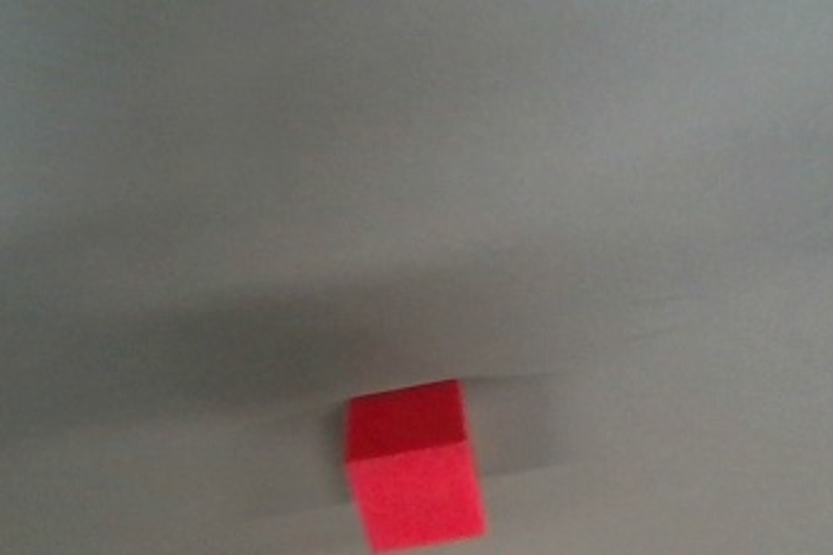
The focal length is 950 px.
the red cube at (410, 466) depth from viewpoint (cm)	27
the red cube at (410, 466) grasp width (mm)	36
